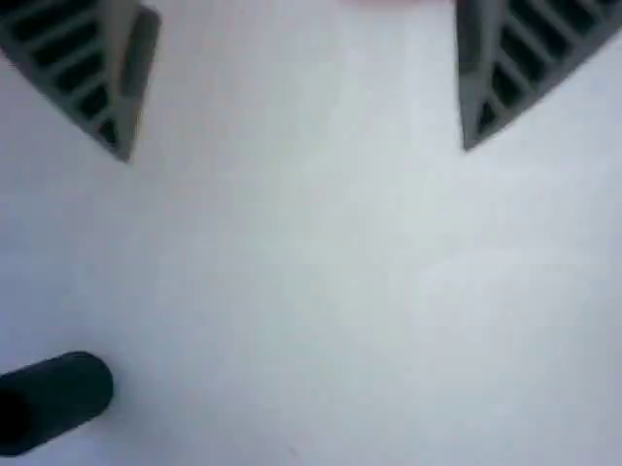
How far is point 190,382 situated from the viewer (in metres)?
0.22

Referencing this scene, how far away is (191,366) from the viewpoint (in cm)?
21.9

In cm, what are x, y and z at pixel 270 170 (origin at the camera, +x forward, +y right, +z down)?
(22.0, -1.5, -2.8)

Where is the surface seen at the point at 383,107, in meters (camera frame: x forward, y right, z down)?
(0.228, 0.043, -0.062)

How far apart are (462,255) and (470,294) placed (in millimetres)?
22

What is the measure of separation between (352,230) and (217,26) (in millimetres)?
120

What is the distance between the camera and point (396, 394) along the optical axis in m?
0.24

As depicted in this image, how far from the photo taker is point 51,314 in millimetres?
208

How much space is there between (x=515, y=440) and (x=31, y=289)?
0.27 metres

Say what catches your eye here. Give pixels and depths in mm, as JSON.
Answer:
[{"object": "black sleeve", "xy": [49, 398], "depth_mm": 185}]

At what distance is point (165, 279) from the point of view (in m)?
0.21

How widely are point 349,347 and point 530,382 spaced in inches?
4.21

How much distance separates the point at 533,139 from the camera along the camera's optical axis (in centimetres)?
24.1

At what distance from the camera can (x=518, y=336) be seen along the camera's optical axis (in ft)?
0.81

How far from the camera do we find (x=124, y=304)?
8.39 inches
